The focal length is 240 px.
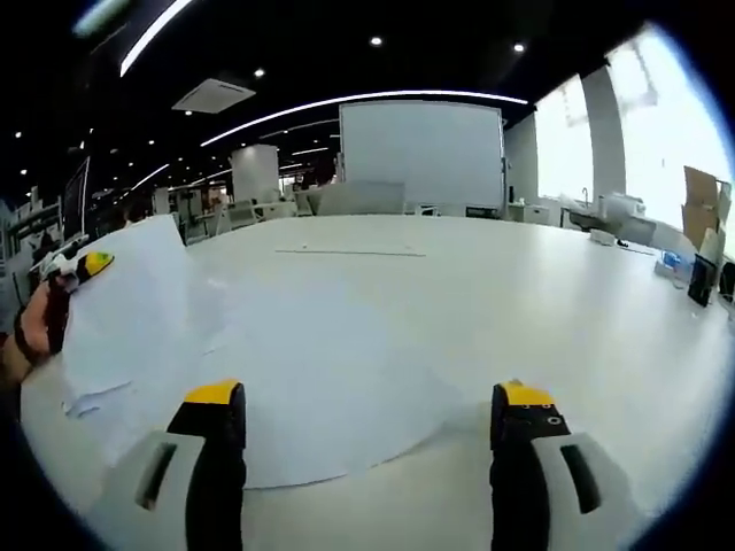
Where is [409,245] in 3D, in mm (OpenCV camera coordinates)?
(80, -66, 468)

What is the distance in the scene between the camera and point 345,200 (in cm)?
113.6

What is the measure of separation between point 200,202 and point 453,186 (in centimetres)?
579.3

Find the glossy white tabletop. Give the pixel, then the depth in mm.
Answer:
[551, 299], 221 mm

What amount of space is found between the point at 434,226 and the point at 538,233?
0.344 m

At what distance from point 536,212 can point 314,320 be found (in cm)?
330.7

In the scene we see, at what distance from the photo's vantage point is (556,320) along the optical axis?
0.591ft

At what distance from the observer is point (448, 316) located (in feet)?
0.687

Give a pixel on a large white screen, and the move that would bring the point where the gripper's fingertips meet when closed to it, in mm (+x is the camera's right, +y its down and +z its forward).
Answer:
(422, 155), offset (267, -696, 993)

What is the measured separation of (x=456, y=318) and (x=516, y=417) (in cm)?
14.1

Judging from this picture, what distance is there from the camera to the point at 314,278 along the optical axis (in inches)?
12.46

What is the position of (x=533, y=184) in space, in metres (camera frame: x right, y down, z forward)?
(3.118, -1.788, 3.540)

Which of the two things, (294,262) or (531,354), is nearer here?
(531,354)

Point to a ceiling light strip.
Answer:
(354, 98)

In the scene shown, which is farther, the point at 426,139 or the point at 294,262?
the point at 426,139

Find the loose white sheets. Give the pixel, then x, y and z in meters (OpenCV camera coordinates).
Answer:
[310,378], at (-0.037, 0.064, 0.144)

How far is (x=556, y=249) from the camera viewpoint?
431 millimetres

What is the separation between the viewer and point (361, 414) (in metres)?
0.115

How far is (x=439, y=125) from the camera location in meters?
1.046

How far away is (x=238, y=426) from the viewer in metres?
0.071

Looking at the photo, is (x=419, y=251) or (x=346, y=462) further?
(x=419, y=251)
